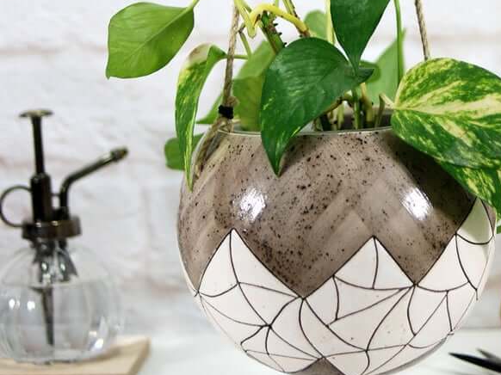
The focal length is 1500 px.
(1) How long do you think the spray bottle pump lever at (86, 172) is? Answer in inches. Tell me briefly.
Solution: I make the spray bottle pump lever at (86, 172) about 2.3 inches.
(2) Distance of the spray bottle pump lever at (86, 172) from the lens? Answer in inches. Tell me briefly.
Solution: It's roughly 42.0 inches from the lens.
